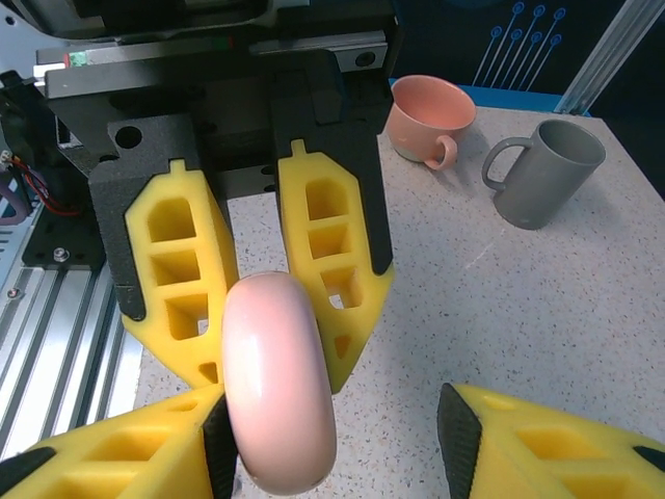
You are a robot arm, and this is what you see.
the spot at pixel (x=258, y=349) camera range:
83 millimetres
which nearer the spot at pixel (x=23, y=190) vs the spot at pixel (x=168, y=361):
the spot at pixel (x=168, y=361)
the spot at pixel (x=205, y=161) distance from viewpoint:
106 millimetres
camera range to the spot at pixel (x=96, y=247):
402 millimetres
